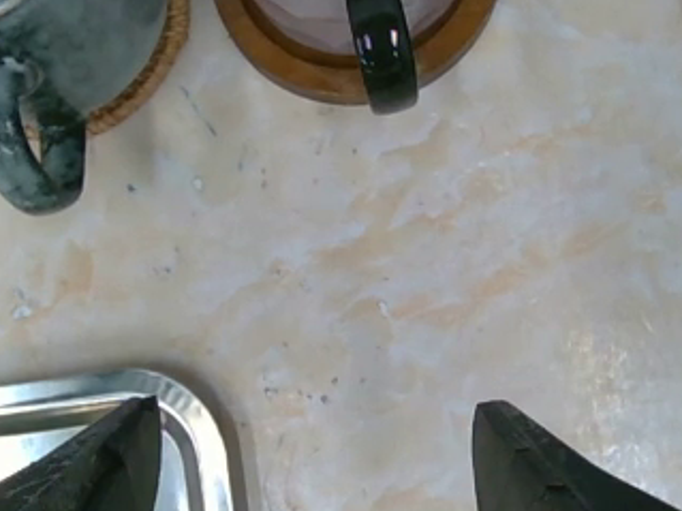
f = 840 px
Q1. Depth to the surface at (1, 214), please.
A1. 32.5 centimetres

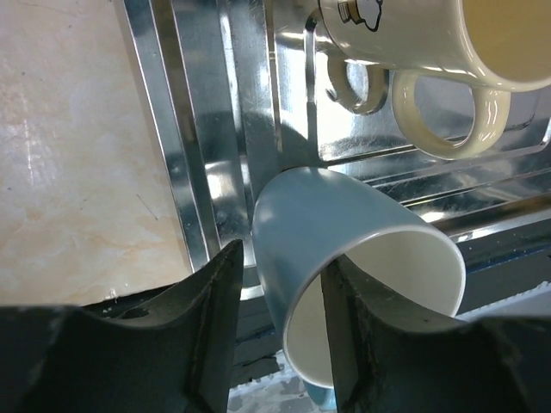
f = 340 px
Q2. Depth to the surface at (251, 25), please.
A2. 16.8 centimetres

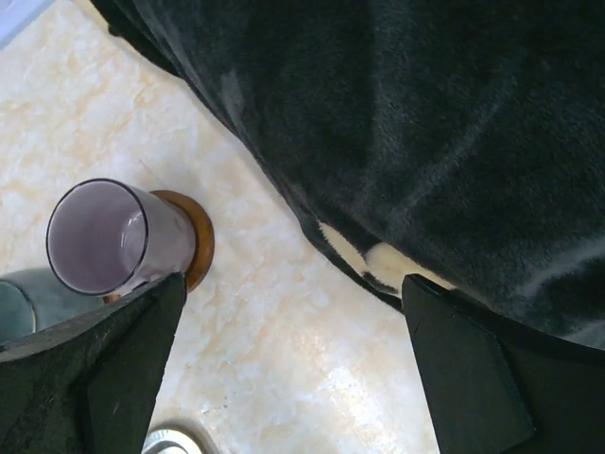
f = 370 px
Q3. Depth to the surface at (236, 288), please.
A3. 34.9 centimetres

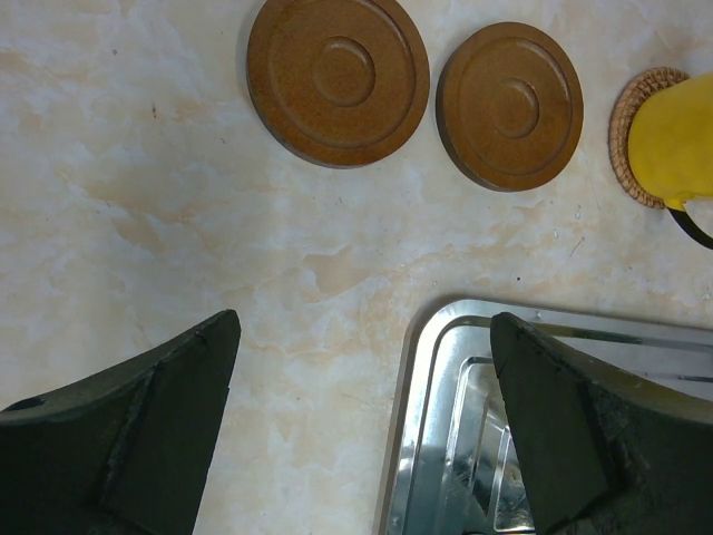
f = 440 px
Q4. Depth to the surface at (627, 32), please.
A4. 32.1 centimetres

